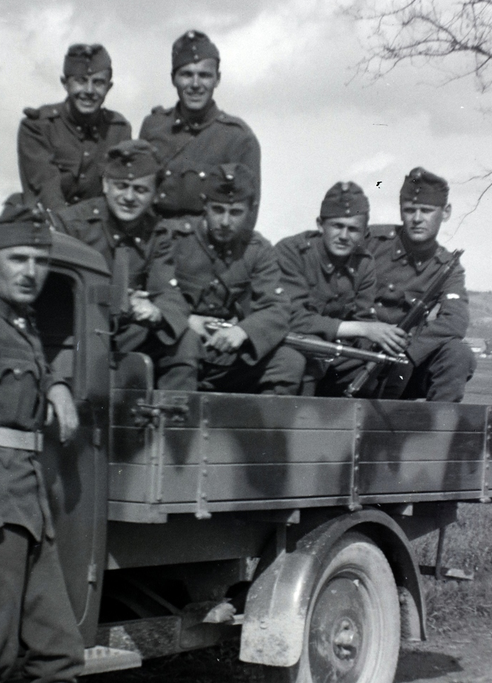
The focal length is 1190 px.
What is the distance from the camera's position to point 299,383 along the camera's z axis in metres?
5.60

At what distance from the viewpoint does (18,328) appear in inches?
152

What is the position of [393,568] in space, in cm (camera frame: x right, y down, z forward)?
(74, 114, 603)

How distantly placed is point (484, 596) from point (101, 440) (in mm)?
5124

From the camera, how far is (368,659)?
223 inches

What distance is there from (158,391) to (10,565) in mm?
908

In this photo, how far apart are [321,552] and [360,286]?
5.85 feet

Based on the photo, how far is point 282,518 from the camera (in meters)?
5.08

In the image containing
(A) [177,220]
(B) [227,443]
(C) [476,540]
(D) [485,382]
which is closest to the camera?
(B) [227,443]

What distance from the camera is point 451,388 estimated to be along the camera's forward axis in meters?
6.66

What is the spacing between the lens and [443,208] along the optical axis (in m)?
7.09

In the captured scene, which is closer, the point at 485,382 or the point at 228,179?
the point at 228,179

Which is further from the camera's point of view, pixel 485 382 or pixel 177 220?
pixel 485 382

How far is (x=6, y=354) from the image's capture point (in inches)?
149

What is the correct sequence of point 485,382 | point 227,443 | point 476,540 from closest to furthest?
point 227,443 < point 476,540 < point 485,382

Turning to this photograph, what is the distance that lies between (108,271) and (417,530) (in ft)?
8.39

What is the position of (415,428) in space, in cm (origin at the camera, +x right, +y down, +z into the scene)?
(81, 42, 574)

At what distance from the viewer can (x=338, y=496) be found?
5278 mm

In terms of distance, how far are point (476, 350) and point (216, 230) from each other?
6.39 ft

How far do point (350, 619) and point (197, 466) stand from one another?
155cm

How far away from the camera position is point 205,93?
617 centimetres

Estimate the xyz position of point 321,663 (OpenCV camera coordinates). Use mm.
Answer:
(336, 1437, 5368)

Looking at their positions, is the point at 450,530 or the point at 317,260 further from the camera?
the point at 450,530
